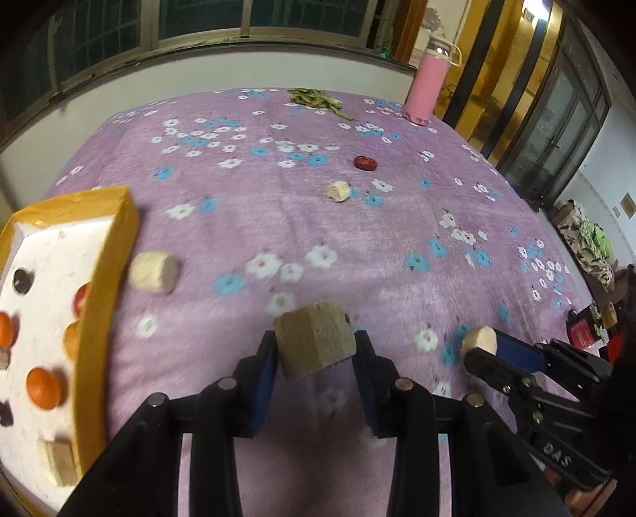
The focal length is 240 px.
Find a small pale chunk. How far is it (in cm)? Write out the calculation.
Pixel: (338, 192)
Opposite edges: (326, 197), (349, 186)
Apparent size = sqrt((349 - 326)^2 + (197 - 186)^2) = 25 px
Real size ≈ 2.6 cm
Depth = focal length * real size / apparent size = 240 * 2.6 / 25 = 25.0 cm
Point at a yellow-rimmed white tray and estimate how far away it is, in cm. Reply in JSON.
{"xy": [105, 286], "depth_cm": 12.8}
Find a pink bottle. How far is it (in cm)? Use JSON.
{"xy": [427, 90], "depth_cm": 38.6}
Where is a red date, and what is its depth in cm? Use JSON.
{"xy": [365, 164], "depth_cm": 27.6}
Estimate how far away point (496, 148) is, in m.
1.040
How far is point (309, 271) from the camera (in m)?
0.187
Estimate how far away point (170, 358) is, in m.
0.134
